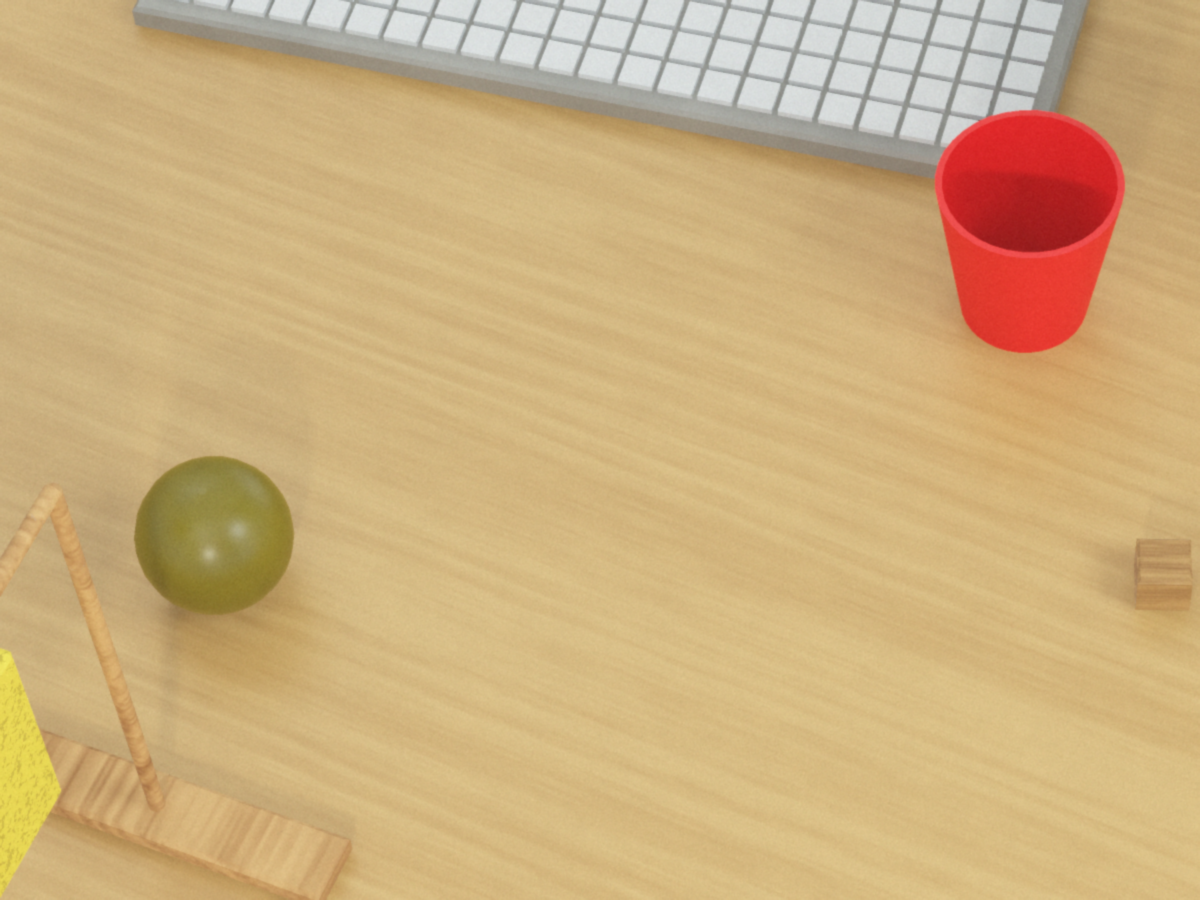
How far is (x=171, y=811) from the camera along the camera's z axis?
1.502 metres

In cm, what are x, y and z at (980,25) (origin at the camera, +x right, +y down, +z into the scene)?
(17.5, -19.5, 170.3)

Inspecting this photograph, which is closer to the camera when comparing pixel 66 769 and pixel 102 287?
pixel 66 769

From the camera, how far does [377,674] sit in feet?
5.074

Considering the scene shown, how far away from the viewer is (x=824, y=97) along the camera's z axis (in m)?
1.689

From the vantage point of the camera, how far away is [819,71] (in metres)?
1.694

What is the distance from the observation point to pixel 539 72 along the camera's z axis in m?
1.708

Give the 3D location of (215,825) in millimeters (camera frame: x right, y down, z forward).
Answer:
(-156, 152, 1497)

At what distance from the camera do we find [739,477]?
1.591 m

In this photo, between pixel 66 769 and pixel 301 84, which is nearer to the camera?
pixel 66 769

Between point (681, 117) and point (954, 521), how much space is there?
24.6cm

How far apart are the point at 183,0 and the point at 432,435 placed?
0.274 m

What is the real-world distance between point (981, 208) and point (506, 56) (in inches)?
9.54

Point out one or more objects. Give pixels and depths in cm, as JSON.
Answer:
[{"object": "block", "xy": [1163, 574], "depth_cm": 152.3}]

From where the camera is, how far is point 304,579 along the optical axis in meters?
1.576

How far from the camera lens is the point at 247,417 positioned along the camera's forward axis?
1.625 meters

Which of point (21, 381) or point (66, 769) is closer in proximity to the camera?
point (66, 769)

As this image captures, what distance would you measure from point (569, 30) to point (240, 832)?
43.5 centimetres
